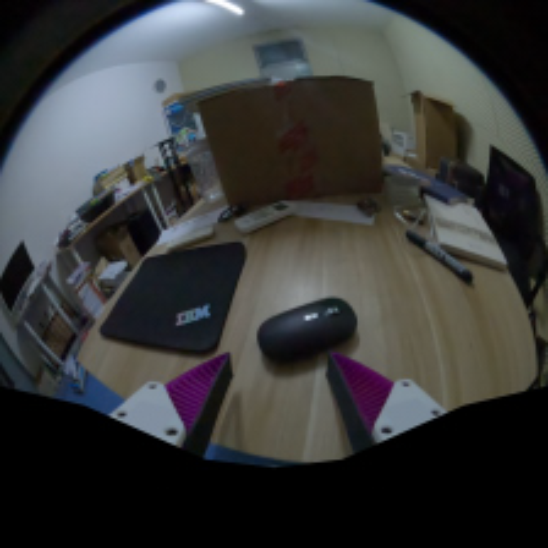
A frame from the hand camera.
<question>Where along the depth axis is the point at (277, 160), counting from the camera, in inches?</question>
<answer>about 17.5 inches</answer>
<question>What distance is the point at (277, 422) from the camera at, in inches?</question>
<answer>about 6.2 inches</answer>
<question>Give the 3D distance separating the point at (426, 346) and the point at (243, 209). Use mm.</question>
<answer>about 467 millimeters</answer>
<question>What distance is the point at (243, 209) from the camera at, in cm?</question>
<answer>about 50.2 centimeters</answer>
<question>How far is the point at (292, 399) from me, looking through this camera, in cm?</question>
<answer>about 17.1 centimeters</answer>
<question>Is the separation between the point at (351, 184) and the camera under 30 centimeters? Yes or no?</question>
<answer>no</answer>
